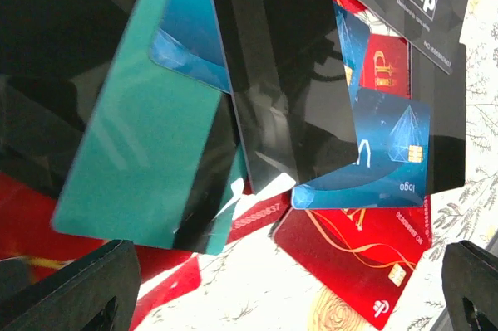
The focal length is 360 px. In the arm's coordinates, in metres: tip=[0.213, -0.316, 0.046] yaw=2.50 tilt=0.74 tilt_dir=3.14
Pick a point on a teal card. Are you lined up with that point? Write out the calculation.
Teal card: pixel (152, 192)
Going straight down, the gripper lands at: (226, 226)
Offset right in the picture ~ -0.026 m
Offset up in the picture ~ 0.014 m
Picture right, in the arm's axes = (cos(yaw), sin(yaw)) = (cos(2.50), sin(2.50)) = (-0.801, 0.598)
Picture up, in the arm's axes = (-sin(yaw), cos(yaw)) = (-0.598, -0.801)
Move = offset right * picture right + offset up * picture up = -0.026 * (-0.801, 0.598) + 0.014 * (-0.598, -0.801) = (0.012, -0.027) m
Goal = tip + move = (0.213, -0.316) + (0.012, -0.027) = (0.225, -0.343) m
Length of the move = sqrt(0.012**2 + (-0.027)**2) = 0.030 m
Lined up (within 0.02 m)? 0.030 >= 0.02, so no
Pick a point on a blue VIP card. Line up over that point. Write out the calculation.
Blue VIP card: pixel (380, 182)
Going straight down, the gripper lands at: (226, 226)
Offset right in the picture ~ 0.075 m
Offset up in the picture ~ 0.008 m
Picture right, in the arm's axes = (cos(yaw), sin(yaw)) = (cos(2.50), sin(2.50)) = (-0.801, 0.598)
Picture up, in the arm's axes = (-sin(yaw), cos(yaw)) = (-0.598, -0.801)
Move = offset right * picture right + offset up * picture up = 0.075 * (-0.801, 0.598) + 0.008 * (-0.598, -0.801) = (-0.065, 0.038) m
Goal = tip + move = (0.213, -0.316) + (-0.065, 0.038) = (0.148, -0.278) m
Length of the move = sqrt((-0.065)**2 + 0.038**2) = 0.075 m
Already lined up (within 0.02 m)? 0.075 >= 0.02, so no
